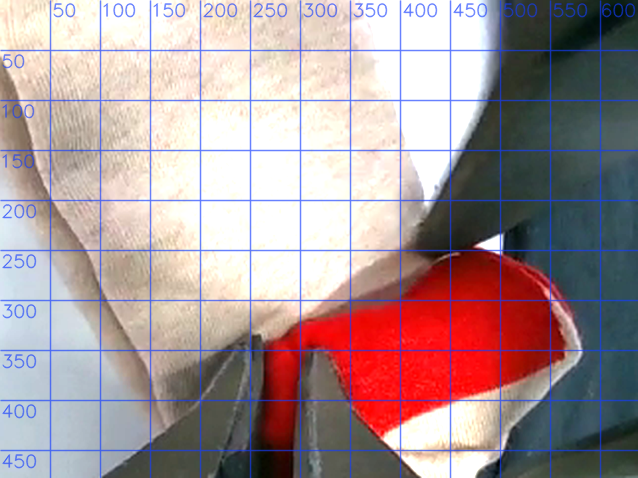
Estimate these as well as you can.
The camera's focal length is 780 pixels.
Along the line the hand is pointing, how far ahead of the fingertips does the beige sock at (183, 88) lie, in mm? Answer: 30
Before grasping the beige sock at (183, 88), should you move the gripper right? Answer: no
